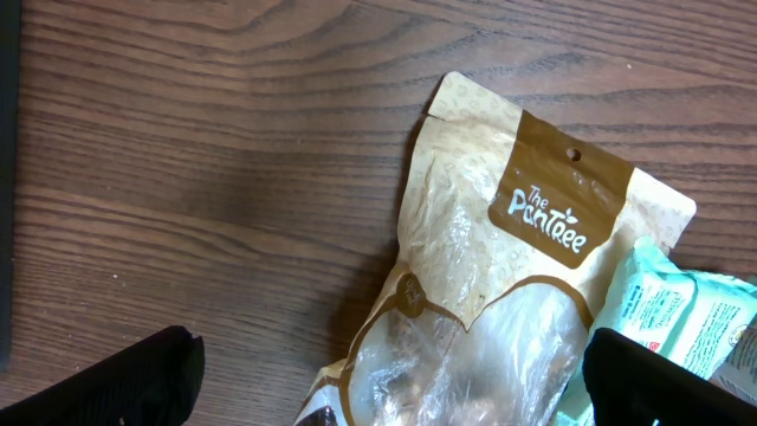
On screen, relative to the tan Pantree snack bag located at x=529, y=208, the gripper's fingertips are lower.
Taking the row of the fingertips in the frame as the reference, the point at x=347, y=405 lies below it.
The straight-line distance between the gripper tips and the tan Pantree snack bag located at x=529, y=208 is 11.9 cm.
